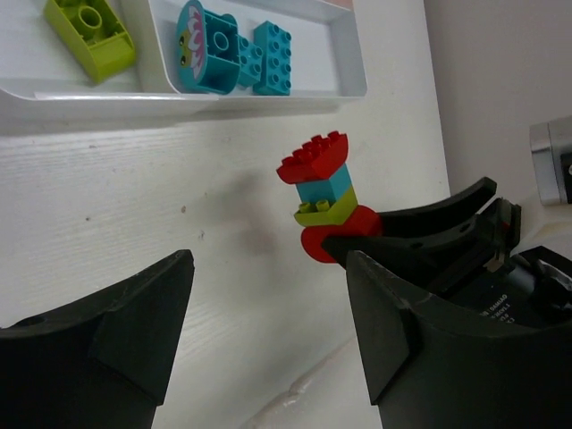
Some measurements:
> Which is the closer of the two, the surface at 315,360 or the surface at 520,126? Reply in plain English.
When the surface at 315,360 and the surface at 520,126 are compared by distance to the camera, the closer is the surface at 315,360.
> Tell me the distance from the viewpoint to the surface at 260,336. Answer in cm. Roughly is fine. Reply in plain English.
The depth of the surface at 260,336 is 33 cm.
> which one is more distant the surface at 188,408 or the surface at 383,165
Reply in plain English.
Comparing how far the surface at 188,408 and the surface at 383,165 are from the camera, the farther is the surface at 383,165.
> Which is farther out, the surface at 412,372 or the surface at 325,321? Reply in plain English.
Between the surface at 325,321 and the surface at 412,372, the one that lies farther from the camera is the surface at 325,321.
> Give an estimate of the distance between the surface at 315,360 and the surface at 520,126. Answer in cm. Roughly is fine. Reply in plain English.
Straight-line distance, the surface at 315,360 to the surface at 520,126: 55 cm.
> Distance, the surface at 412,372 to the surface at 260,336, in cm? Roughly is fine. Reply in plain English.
Measured in 3D, the distance from the surface at 412,372 to the surface at 260,336 is 27 cm.
